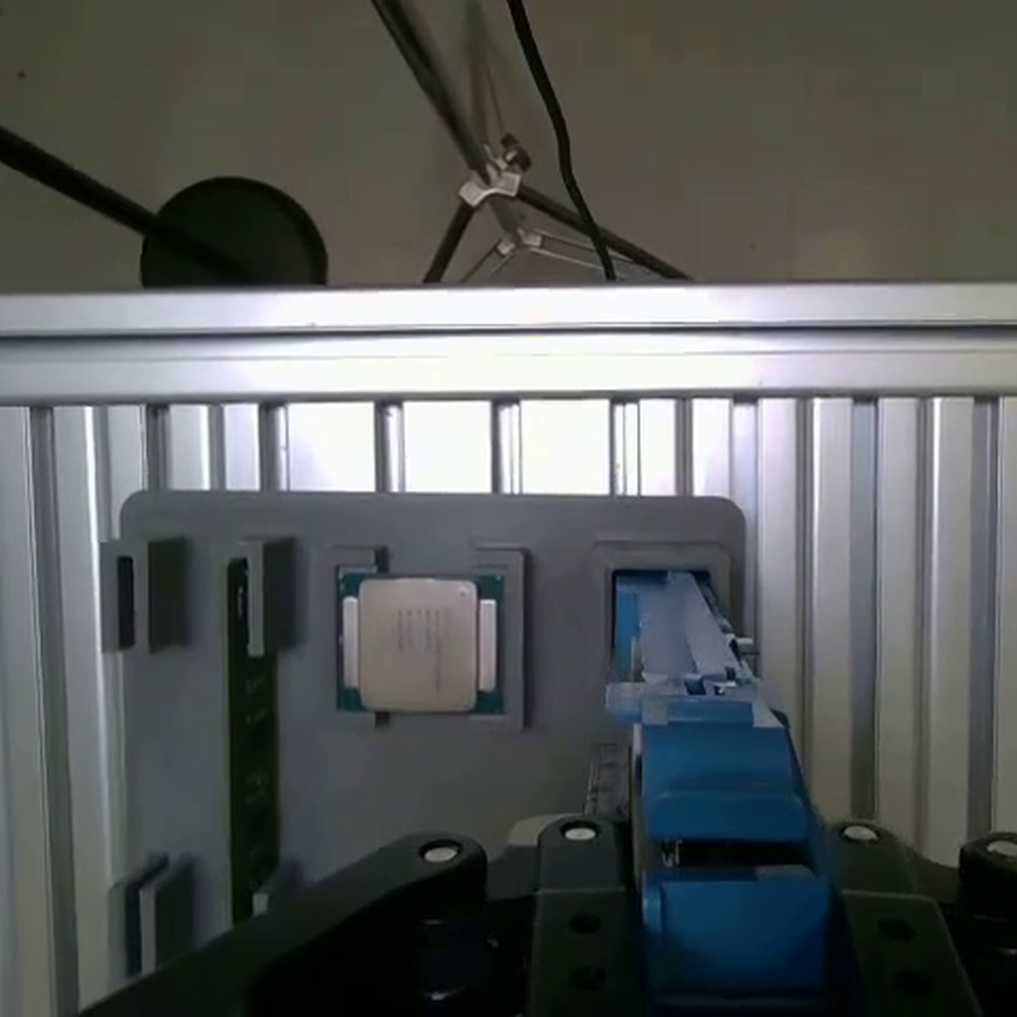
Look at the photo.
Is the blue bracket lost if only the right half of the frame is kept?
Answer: No.
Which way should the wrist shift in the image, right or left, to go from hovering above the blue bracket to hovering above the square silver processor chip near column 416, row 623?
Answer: Left.
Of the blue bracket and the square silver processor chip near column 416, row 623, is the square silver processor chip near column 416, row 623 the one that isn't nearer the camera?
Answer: Yes.
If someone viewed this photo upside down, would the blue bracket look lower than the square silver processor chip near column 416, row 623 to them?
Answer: No.
